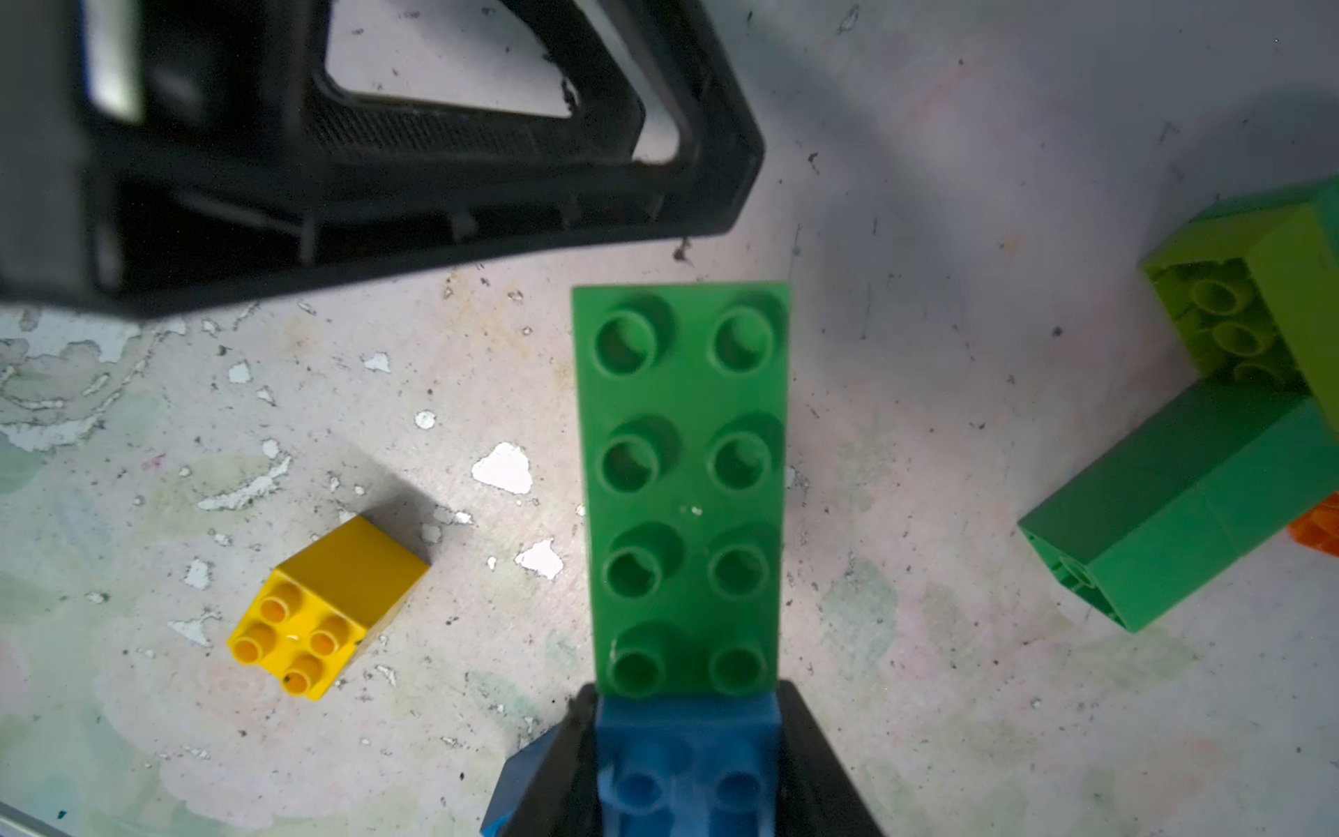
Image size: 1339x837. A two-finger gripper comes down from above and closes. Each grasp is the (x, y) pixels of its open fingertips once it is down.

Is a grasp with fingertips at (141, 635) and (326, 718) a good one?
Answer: No

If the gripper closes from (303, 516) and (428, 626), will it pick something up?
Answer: Yes

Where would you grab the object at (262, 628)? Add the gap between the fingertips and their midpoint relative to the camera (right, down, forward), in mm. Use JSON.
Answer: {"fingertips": [[286, 541], [419, 633]], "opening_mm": 55, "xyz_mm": [-116, 52, 169]}

